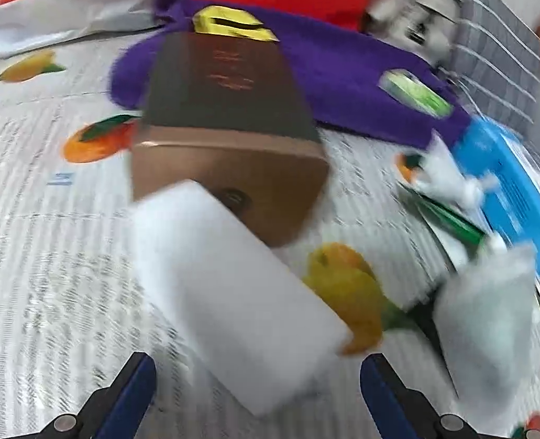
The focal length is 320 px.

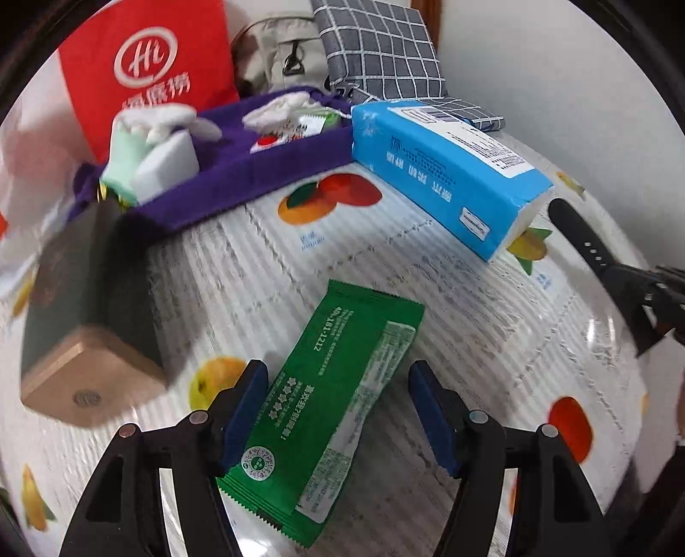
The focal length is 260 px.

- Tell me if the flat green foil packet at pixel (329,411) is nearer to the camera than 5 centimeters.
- no
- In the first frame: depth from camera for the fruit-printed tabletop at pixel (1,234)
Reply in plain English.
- The distance from the camera to the fruit-printed tabletop at pixel (1,234) is 12.8 centimeters.
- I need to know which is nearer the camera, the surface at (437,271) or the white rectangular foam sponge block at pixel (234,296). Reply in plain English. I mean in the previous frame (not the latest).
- Weighing the surface at (437,271) against the white rectangular foam sponge block at pixel (234,296) for camera distance, the nearer is the white rectangular foam sponge block at pixel (234,296).
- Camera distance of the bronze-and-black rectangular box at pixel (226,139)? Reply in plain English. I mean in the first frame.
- The bronze-and-black rectangular box at pixel (226,139) sits 11.4 centimeters from the camera.
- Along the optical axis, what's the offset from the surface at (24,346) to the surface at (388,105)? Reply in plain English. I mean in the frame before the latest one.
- The depth of the surface at (388,105) exceeds that of the surface at (24,346) by 14.0 centimeters.
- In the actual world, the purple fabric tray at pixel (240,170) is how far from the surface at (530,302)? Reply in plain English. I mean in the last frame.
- The 3D distance between the purple fabric tray at pixel (240,170) and the surface at (530,302) comes to 22.5 centimeters.
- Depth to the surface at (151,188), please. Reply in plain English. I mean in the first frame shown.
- As far as I can tell, the surface at (151,188) is 11.9 centimeters from the camera.
